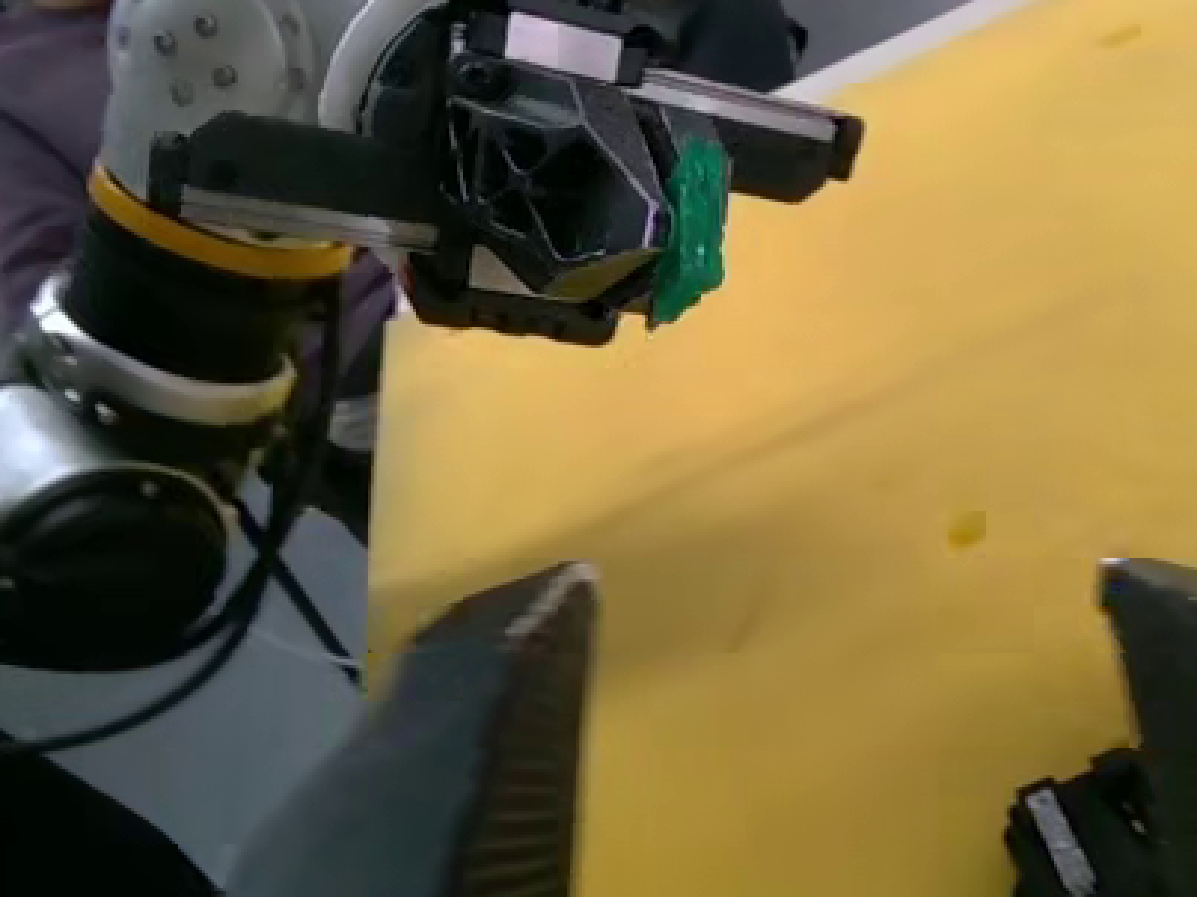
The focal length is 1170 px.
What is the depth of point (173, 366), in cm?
30.8
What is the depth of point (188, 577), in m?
0.328
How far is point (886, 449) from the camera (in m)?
0.347
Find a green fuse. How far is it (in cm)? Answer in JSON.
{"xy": [699, 185], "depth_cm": 13.1}
